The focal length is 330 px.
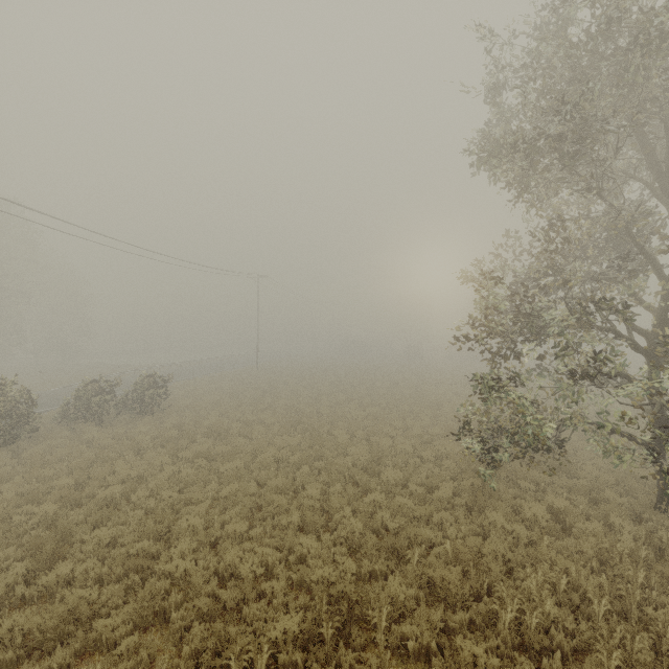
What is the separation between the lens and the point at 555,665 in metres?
5.12

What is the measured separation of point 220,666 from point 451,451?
36.9 ft

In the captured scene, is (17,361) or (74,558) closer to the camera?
(74,558)

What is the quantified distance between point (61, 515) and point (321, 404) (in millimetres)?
15748

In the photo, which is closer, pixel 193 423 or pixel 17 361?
pixel 193 423

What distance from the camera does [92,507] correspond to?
9852 millimetres

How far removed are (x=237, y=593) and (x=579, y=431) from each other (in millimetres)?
16799

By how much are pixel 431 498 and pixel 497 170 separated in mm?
10058

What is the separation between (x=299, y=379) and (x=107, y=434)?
755 inches

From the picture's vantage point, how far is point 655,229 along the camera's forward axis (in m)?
8.47

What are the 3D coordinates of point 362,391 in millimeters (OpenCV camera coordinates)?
(2201, 4527, 26578)

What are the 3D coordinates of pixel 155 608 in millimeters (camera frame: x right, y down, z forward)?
(-3295, 5044, 6148)

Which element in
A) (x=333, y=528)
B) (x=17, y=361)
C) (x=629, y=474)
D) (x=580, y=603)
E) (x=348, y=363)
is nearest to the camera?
(x=580, y=603)

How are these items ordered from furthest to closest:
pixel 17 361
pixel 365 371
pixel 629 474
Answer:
1. pixel 17 361
2. pixel 365 371
3. pixel 629 474

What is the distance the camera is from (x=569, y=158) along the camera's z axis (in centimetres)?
802

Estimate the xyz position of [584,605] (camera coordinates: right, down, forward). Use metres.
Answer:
(4.81, 5.21, 6.43)

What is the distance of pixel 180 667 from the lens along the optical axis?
5.42 m

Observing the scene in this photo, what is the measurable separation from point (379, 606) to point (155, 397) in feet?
59.8

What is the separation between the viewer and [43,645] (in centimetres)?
585

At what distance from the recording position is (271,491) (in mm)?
10773

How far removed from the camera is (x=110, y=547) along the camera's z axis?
26.7ft

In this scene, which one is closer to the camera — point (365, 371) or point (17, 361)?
point (365, 371)

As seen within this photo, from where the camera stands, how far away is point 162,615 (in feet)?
20.8
